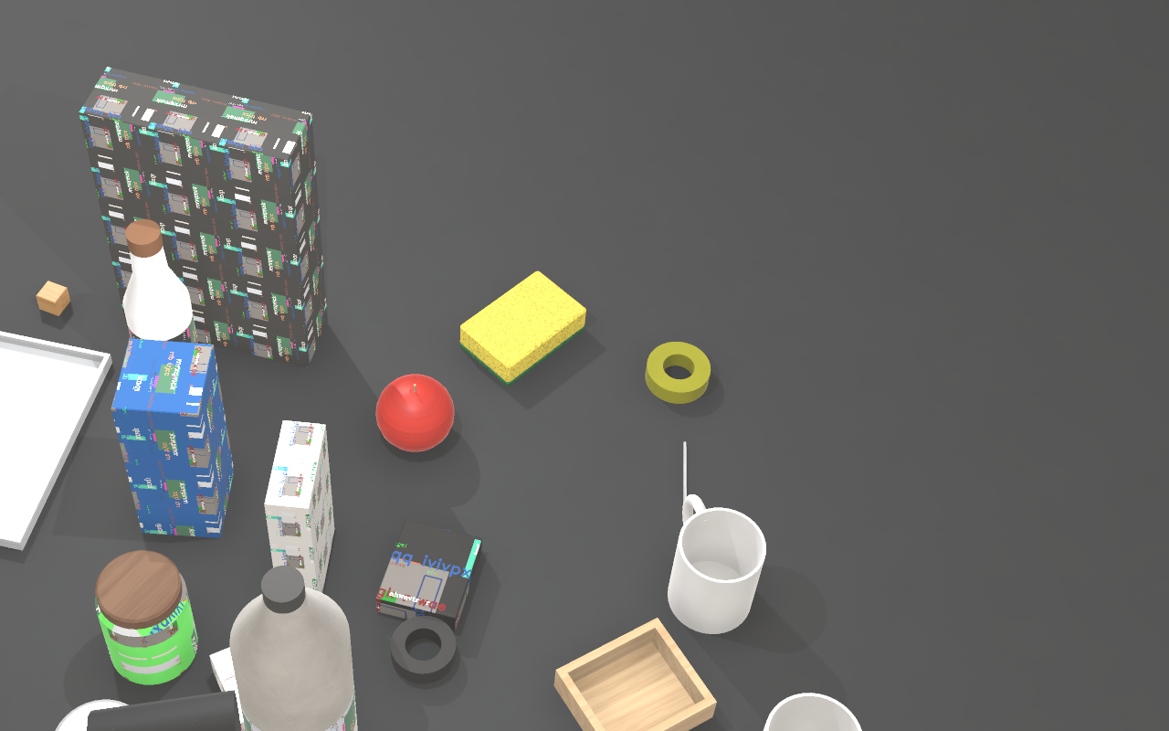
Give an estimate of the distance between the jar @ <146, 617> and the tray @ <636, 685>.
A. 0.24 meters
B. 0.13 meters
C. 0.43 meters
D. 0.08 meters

C.

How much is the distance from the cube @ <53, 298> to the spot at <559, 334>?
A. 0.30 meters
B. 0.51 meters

B.

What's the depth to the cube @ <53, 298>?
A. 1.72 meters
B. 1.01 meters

A.

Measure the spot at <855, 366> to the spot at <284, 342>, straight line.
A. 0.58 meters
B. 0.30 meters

A.

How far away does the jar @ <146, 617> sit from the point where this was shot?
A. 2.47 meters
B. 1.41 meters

B.

